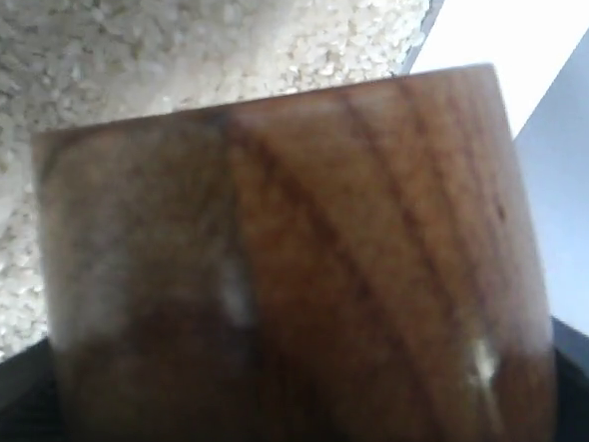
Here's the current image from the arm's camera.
[request] Quick check: how far is the surface at <224, 292> from the surface at <587, 310>?
[A] 11 inches
[B] 43 inches
[C] 21 inches
[D] 5 inches
[reply] C
[request] Is the surface at <224, 292> nearer the camera than the surface at <555, 253> is?
[A] Yes
[B] No
[reply] A
[request] Which has the lower depth value, the surface at <289, 354> or the surface at <29, 206>?
[A] the surface at <289, 354>
[B] the surface at <29, 206>
[reply] A
[request] Using depth, how far is the surface at <555, 253> from the surface at <289, 354>?
[A] 12 inches
[B] 35 inches
[C] 21 inches
[reply] C
[request] Relative to the camera, is the surface at <1, 252> farther off than the surface at <587, 310>?
[A] No
[B] Yes
[reply] A
[request] How far is the surface at <15, 304> from where the picture was taken?
[A] 5 inches
[B] 9 inches
[C] 3 inches
[reply] A
[request] how far apart the surface at <29, 206> and the surface at <15, 304>
[A] 1 inch
[B] 2 inches
[reply] A
